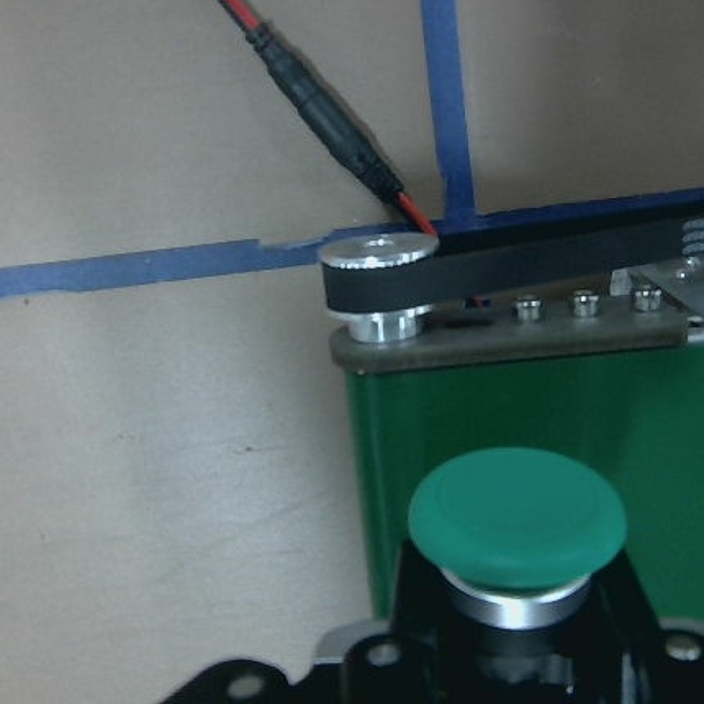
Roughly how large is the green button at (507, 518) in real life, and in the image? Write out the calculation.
True size ≈ 4.0 cm
Edge pixels: (410, 518), (626, 518)
Size in pixels = 626 − 410 = 216 px
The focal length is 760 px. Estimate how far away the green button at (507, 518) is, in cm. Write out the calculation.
Distance = focal length × true size / size in pixels = 760 × 4.0 / 216 = 14.1 cm
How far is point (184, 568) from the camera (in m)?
0.264
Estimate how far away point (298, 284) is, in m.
0.238
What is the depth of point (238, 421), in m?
0.250
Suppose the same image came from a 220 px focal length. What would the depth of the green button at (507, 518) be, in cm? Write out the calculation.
Distance = focal length × true size / size in pixels = 220 × 4.0 / 216 = 4.1 cm
